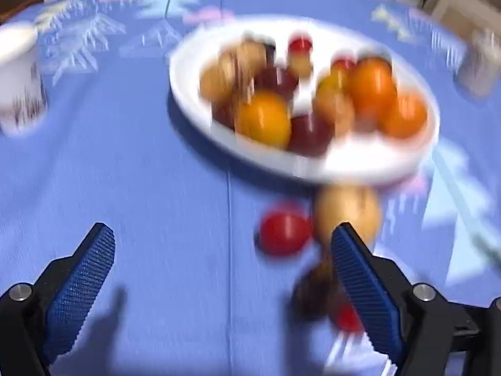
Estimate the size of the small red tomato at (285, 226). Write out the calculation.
Real size ≈ 2.8 cm
Opposite edges: (285, 208), (285, 256)
Size in pixels = 256 - 208 = 48 px
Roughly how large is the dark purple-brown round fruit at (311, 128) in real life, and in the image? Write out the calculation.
Real size ≈ 3.1 cm
Opposite edges: (308, 156), (314, 112)
Size in pixels = √((314 - 308)² + (156 - 112)²) = 44 px
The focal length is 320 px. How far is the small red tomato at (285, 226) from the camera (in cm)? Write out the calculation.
Depth = focal length × real size / size in pixels = 320 × 2.8 / 48 = 18.7 cm
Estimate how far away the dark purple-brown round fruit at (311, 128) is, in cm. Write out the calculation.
Depth = focal length × real size / size in pixels = 320 × 3.1 / 44 = 22.5 cm
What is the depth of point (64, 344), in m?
0.067
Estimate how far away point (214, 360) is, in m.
0.139
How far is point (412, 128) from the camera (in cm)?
23.5
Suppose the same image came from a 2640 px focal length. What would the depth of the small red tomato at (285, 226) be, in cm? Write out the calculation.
Depth = focal length × real size / size in pixels = 2640 × 2.8 / 48 = 154.0 cm
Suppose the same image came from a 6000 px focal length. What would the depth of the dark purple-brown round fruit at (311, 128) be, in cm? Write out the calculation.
Depth = focal length × real size / size in pixels = 6000 × 3.1 / 44 = 422.7 cm
